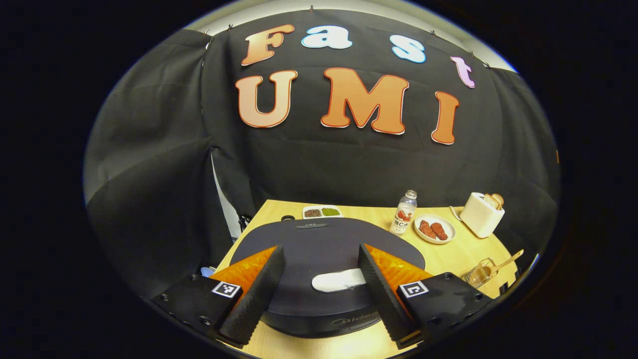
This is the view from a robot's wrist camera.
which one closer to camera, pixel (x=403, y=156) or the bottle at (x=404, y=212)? The bottle at (x=404, y=212)
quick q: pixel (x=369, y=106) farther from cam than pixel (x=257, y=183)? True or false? False
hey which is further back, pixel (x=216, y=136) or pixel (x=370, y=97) Pixel (x=216, y=136)
